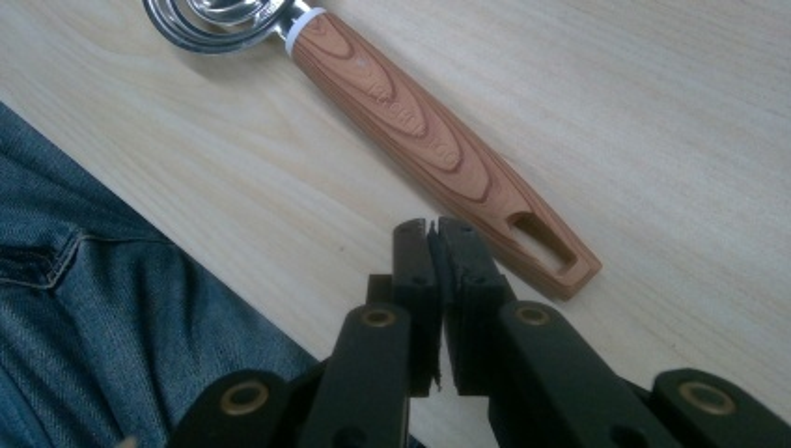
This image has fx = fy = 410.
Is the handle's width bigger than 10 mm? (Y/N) Y
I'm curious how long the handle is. 129 mm
